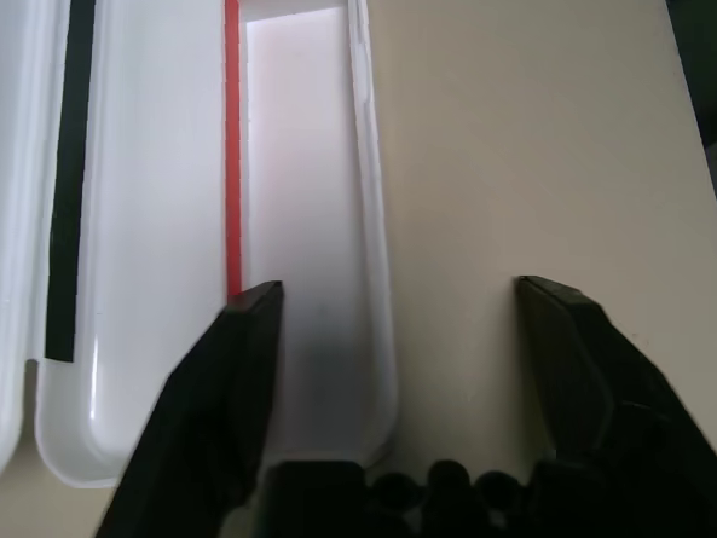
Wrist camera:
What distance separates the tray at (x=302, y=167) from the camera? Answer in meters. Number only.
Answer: 0.131
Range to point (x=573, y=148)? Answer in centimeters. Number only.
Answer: 12.7
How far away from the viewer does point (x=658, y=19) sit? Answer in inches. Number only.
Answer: 5.2
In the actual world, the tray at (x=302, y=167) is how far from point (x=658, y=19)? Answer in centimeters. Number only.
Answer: 10.8
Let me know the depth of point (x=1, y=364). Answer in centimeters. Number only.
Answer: 11.4
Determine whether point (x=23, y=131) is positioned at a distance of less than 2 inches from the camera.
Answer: No
